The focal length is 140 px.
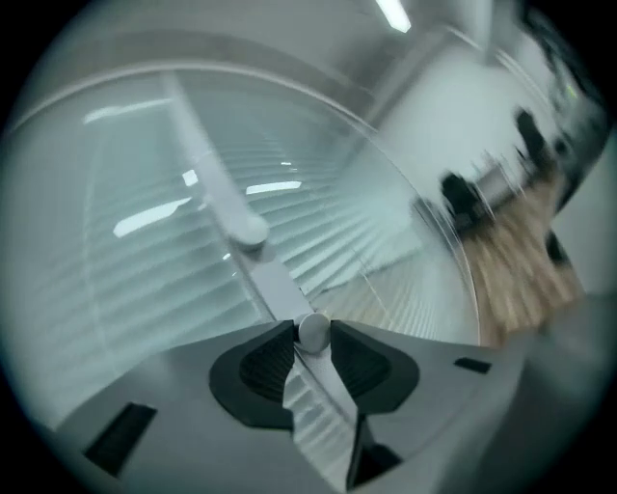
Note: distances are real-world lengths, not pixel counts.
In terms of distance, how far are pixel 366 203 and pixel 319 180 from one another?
147mm

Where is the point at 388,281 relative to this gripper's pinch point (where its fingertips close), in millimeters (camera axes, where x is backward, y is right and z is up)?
(-158, 150, -16)

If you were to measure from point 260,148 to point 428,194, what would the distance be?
3.939 metres

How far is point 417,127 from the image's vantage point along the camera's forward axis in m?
2.331

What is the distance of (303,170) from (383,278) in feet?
0.923

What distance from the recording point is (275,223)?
7.92 inches

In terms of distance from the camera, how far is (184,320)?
0.100 metres

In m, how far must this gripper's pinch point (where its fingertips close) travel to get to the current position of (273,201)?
0.178

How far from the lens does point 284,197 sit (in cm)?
23.4

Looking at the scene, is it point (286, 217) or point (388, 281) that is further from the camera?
point (388, 281)

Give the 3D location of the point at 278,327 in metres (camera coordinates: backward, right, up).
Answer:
(-0.091, -0.022, -0.055)

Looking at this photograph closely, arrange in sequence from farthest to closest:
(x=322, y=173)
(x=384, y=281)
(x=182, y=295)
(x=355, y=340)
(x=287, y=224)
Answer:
(x=322, y=173) → (x=384, y=281) → (x=287, y=224) → (x=182, y=295) → (x=355, y=340)

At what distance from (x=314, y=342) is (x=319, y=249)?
5.24 inches

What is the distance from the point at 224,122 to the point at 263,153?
0.150m

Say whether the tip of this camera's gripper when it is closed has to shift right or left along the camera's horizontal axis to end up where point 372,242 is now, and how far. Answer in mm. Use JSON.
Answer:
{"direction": "right", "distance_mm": 126}

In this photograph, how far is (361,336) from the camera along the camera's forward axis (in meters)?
0.077

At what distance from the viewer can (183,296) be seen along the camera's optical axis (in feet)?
0.356

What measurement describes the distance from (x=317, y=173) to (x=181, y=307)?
13.56 inches

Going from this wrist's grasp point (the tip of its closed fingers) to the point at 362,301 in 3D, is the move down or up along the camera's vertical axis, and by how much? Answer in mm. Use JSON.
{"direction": "down", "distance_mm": 32}

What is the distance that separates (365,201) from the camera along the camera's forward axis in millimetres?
369

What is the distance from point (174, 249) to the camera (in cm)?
11.9

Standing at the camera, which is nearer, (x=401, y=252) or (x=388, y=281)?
(x=388, y=281)

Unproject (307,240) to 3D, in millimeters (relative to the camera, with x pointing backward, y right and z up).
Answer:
(-213, -5, 9)

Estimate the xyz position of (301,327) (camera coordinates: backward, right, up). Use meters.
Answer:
(-0.105, -0.007, -0.063)

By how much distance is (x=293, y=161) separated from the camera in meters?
0.298

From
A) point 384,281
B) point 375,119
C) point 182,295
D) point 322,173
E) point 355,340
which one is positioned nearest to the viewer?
point 355,340

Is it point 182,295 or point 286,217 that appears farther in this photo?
point 286,217
